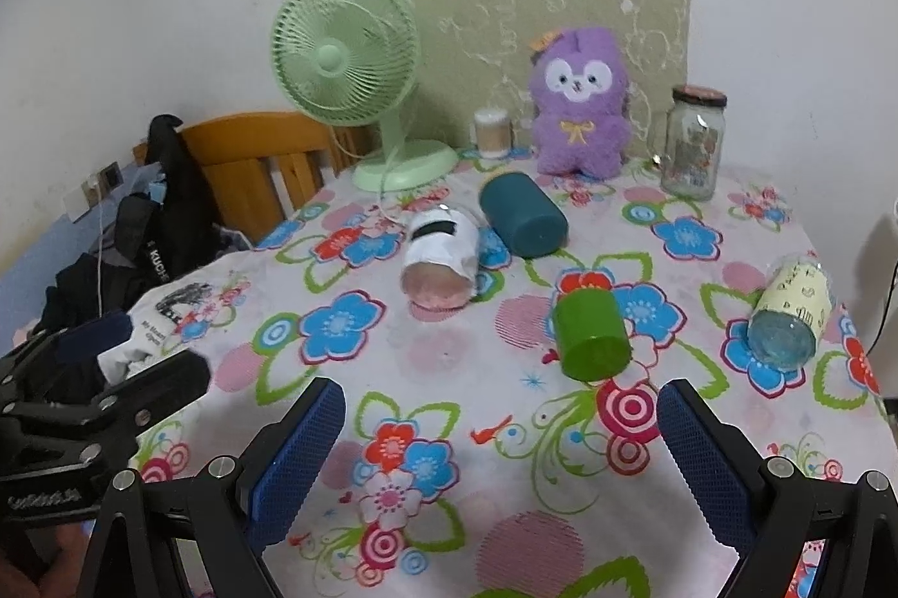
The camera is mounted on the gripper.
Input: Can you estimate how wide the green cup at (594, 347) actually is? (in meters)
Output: Looks like 0.048 meters.
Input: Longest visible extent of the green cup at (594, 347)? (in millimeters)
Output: I make the green cup at (594, 347) about 68 millimeters.
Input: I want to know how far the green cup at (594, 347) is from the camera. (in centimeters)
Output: Estimated at 25.4 centimeters.
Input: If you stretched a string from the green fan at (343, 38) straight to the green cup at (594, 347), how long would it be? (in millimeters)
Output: Somewhere around 436 millimeters.
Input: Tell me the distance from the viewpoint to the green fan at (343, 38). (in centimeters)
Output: 39.1 centimeters, roughly.
